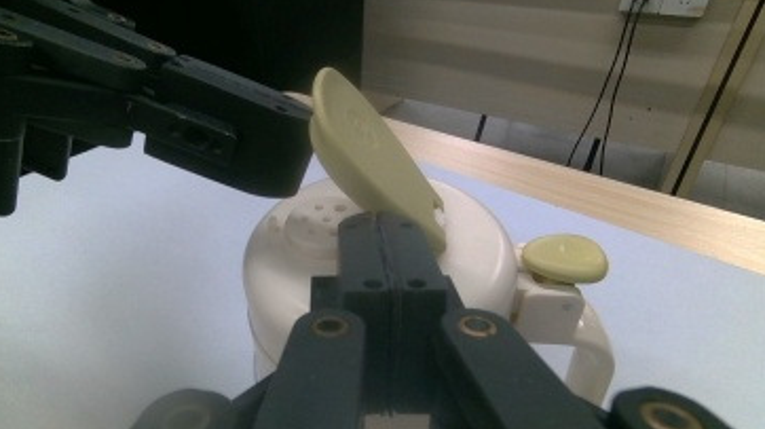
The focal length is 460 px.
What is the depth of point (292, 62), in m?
1.091
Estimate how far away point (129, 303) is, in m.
0.278
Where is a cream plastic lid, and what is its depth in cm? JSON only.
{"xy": [368, 165], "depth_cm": 10.4}
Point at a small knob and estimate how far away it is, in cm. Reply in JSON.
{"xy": [565, 258], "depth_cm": 12.4}
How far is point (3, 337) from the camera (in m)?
0.259
